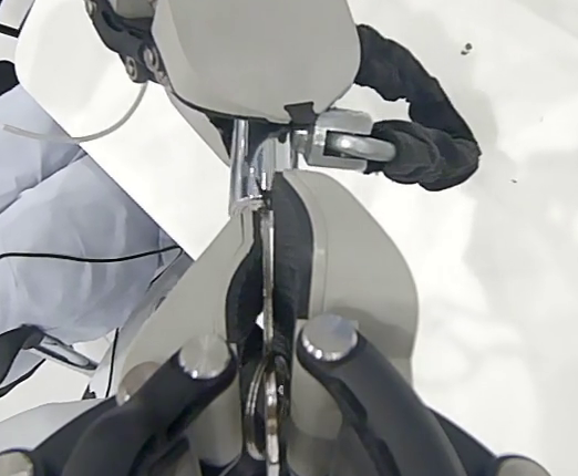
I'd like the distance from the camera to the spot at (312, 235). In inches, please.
roughly 4.0 inches
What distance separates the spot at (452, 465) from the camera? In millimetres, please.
roughly 69 millimetres
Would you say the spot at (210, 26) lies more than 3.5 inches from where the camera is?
yes
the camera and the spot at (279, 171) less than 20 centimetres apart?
yes
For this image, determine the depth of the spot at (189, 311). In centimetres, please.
roughly 9.6 centimetres
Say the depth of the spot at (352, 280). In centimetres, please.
roughly 9.7 centimetres
